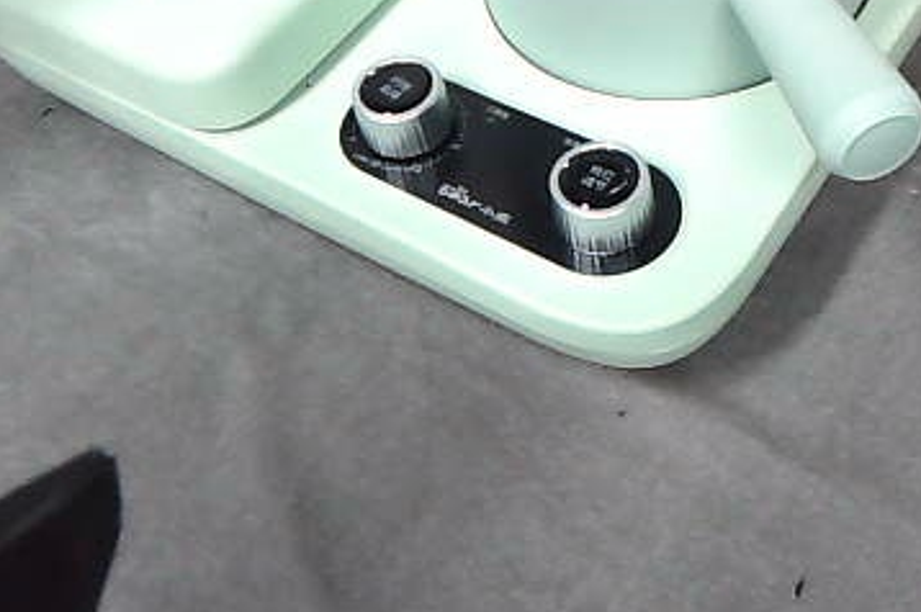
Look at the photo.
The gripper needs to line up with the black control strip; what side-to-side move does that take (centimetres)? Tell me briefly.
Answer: About 2.2 cm left, I think.
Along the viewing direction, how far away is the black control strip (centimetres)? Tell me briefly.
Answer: It's roughly 40.1 cm from the lens.
